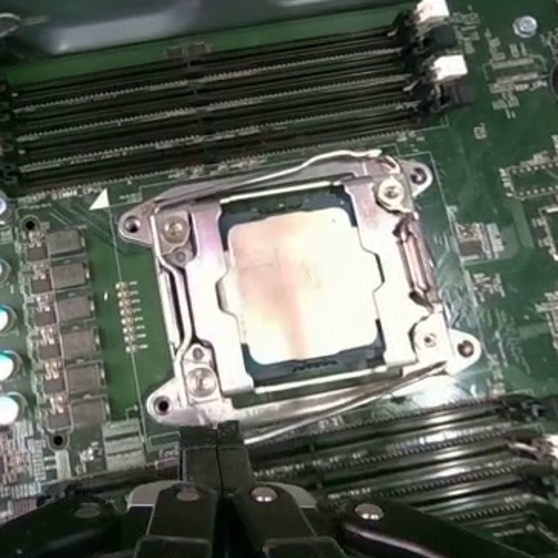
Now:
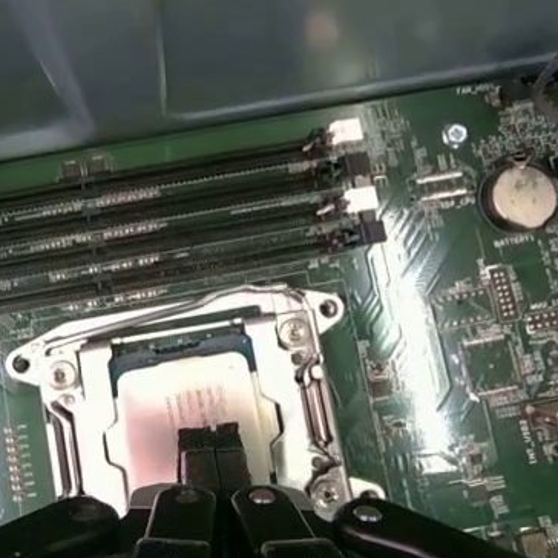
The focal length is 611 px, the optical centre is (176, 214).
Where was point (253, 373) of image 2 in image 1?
[354, 228]
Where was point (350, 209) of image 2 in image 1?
[440, 76]
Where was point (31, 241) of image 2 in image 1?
[141, 113]
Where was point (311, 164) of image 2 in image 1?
[396, 48]
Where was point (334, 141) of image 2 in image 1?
[423, 18]
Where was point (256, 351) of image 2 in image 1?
[356, 208]
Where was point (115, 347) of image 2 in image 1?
[223, 206]
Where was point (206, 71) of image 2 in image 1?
out of view
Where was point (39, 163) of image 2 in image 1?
[145, 47]
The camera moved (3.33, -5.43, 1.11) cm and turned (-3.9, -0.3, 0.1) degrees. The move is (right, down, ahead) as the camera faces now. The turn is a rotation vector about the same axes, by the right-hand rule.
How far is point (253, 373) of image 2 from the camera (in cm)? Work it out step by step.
Match in image 1: (354, 228)
Lens distortion: small
Without the rotation = (354, 228) rotated by (3.9, 0.3, -0.1) degrees = (358, 186)
Disparity in y = 186 - 373 = -187 px
Pixels from centre = 186 - 214 = -28 px
Depth = (focal length * move down - pixels from centre * move ahead) / disparity = (611 * (-5.43) - (-28) * 1.11) / (-187) = (-3317.73 - (-31.08)) / (-187) = -3286.65 / (-187) = 17.6 cm
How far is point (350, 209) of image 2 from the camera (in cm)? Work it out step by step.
Match in image 1: (440, 76)
Lens distortion: small
Without the rotation = (440, 76) rotated by (3.9, 0.3, -0.1) degrees = (448, 31)
Disparity in y = 31 - 209 = -178 px
Pixels from centre = 31 - 214 = -183 px
Depth = (focal length * move down - pixels from centre * move ahead) / disparity = (611 * (-5.43) - (-183) * 1.11) / (-178) = (-3317.73 - (-203.13)) / (-178) = -3114.6 / (-178) = 17.5 cm
